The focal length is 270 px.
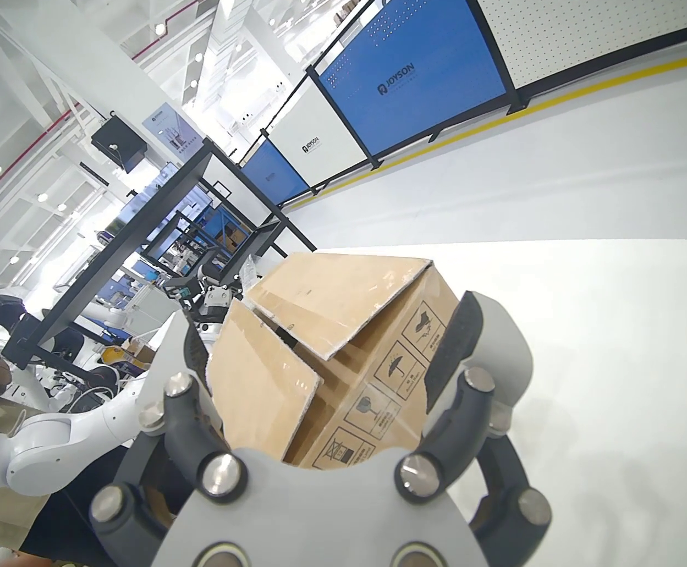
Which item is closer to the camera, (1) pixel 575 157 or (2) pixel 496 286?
(2) pixel 496 286

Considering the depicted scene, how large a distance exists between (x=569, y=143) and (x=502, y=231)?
2.122ft

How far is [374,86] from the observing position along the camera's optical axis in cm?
234.5

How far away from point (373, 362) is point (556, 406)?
0.607 feet

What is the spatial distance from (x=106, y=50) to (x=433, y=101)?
152.45 inches

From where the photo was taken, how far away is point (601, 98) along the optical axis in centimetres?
136.3

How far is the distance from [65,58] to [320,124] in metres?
3.100

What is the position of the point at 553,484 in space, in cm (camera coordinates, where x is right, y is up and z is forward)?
(17.2, -16.5, 20.9)

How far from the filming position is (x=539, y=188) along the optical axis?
4.287ft

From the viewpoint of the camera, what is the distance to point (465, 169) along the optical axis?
6.048ft

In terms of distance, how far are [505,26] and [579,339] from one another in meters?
2.258

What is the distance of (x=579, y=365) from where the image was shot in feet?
0.806

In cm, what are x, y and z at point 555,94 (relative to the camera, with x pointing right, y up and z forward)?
(141.4, 124.9, 166.9)

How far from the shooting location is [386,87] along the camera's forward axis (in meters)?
2.299

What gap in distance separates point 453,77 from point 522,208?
137.5 centimetres

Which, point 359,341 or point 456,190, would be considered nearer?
point 359,341

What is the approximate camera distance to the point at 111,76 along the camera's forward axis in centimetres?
284.2

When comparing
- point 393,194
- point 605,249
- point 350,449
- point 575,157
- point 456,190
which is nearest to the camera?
point 350,449

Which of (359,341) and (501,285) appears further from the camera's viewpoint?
(501,285)

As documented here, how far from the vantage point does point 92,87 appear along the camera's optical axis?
2.777 metres

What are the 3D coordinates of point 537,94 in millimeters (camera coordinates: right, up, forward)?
(1383, 1339, 1799)

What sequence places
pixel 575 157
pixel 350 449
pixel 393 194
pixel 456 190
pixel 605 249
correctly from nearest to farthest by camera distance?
pixel 350 449 < pixel 605 249 < pixel 575 157 < pixel 456 190 < pixel 393 194

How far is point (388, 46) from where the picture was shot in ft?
6.573
